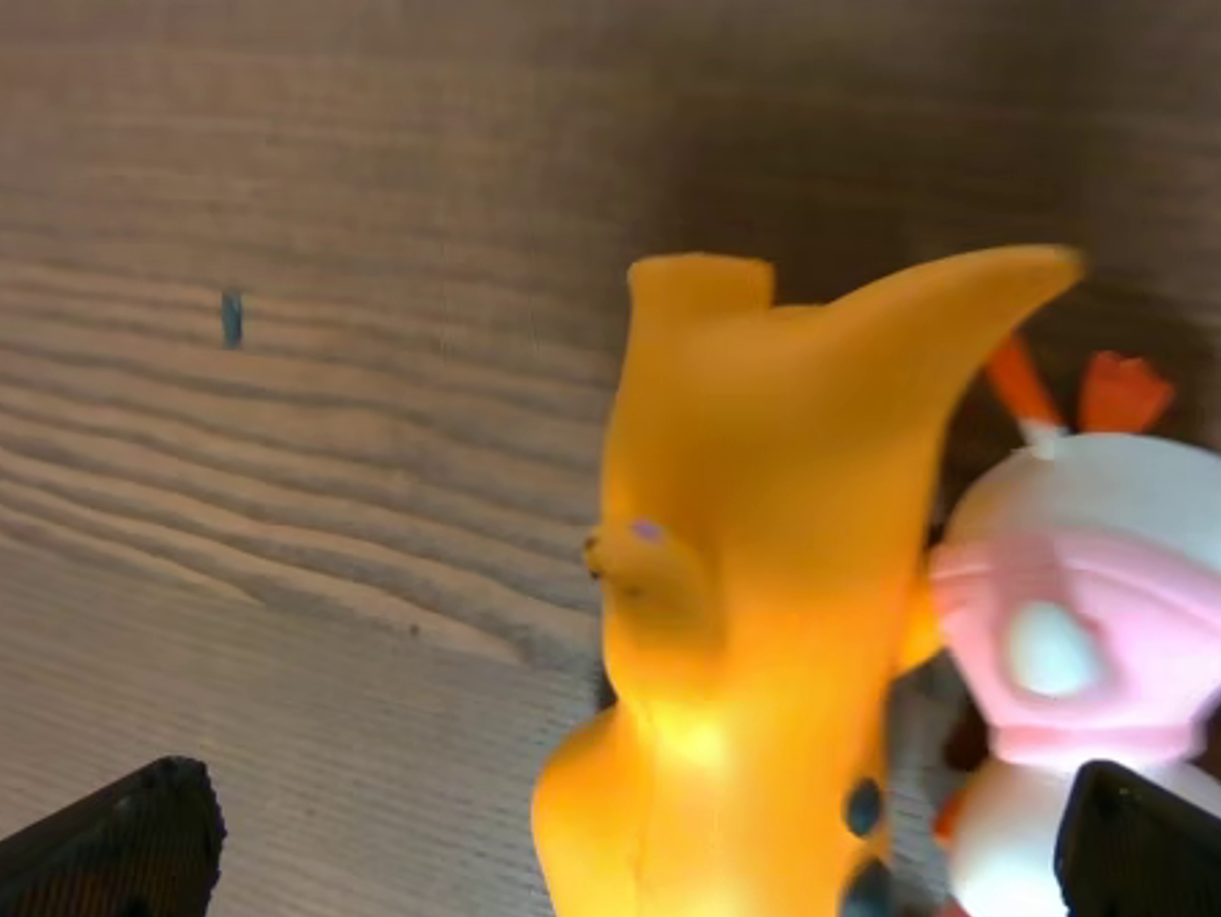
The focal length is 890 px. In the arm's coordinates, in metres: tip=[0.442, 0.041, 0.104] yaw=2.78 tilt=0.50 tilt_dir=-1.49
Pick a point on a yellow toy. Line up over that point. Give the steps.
Yellow toy: pixel (710, 830)
Where the gripper would land: (684, 708)
Gap right in the image: about 0.004 m
Gap up in the image: about -0.022 m
Image right, in the arm's axes = (cos(yaw), sin(yaw)) = (cos(2.78), sin(2.78)) = (-0.935, 0.354)
Image up, in the arm's axes = (-sin(yaw), cos(yaw)) = (-0.354, -0.935)
Move = gap right * image right + gap up * image up = 0.004 * (-0.935, 0.354) + (-0.022) * (-0.354, -0.935) = (0.004, 0.022) m
New position = tip + move = (0.442, 0.041) + (0.004, 0.022) = (0.446, 0.063) m
Distance to move = sqrt(0.004^2 + 0.022^2) = 0.022 m
Lined up before moving (within 0.02 m)? 0.022 >= 0.02, so no
